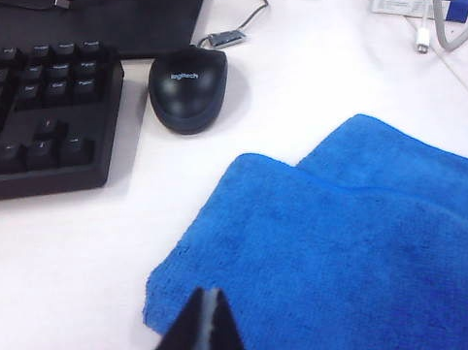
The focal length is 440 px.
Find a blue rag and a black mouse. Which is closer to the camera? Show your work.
Blue rag: at (322, 265), depth ≈ 21.7 cm
Black mouse: at (186, 78), depth ≈ 32.9 cm
Depths: 21.7 < 32.9
Closer: blue rag
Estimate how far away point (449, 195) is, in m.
0.267
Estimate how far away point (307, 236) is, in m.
0.229
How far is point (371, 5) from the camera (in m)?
0.507
